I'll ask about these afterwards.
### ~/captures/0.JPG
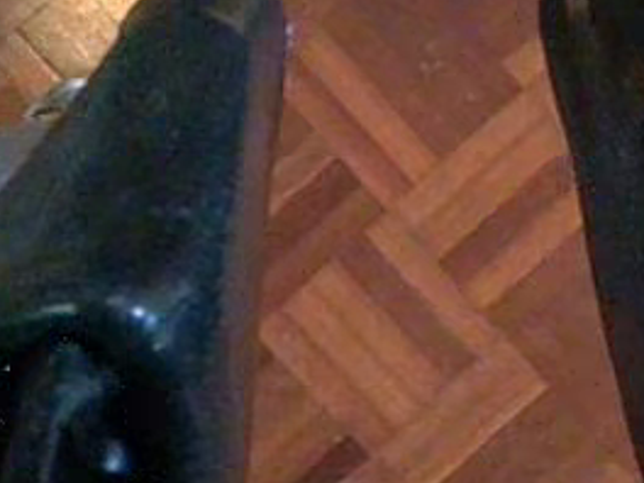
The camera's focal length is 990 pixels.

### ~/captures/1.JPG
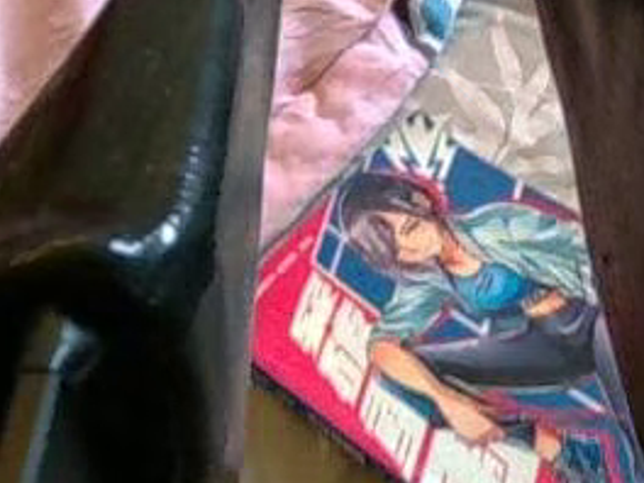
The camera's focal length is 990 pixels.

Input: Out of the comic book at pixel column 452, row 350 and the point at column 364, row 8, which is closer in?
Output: The closer one is the comic book at pixel column 452, row 350.
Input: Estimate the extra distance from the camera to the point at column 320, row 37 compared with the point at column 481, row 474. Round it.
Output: 0.10 m, approximately.
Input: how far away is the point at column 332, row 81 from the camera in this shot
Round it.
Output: I'd estimate 0.48 m.
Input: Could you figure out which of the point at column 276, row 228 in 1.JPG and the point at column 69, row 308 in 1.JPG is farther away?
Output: The point at column 276, row 228 in 1.JPG sits farther back.
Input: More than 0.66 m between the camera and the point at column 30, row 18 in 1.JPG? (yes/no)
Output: no
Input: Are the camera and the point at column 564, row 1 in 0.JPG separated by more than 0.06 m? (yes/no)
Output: yes
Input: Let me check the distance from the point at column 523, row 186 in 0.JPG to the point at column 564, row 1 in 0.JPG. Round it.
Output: 0.59 m or so.
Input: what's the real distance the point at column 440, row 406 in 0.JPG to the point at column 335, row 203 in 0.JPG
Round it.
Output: 0.16 m
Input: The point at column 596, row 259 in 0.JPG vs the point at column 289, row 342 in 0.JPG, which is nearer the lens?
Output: The point at column 596, row 259 in 0.JPG is closer to the camera.
